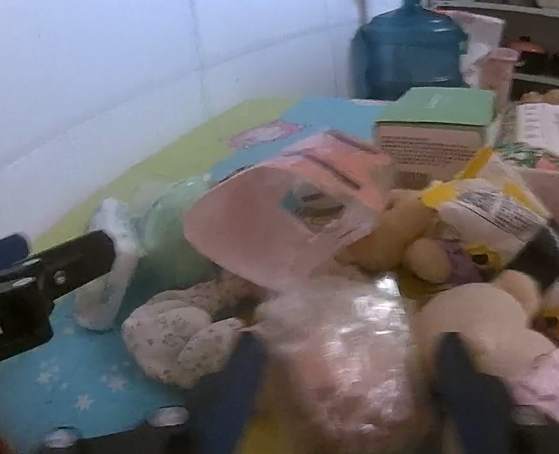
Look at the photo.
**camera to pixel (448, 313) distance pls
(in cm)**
roughly 11.9cm

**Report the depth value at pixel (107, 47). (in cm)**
roughly 35.3cm

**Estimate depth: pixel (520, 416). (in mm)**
roughly 64mm

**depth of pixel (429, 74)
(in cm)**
roughly 85.3cm

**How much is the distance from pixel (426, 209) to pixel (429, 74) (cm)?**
roughly 83.2cm

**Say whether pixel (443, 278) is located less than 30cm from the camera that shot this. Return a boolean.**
true

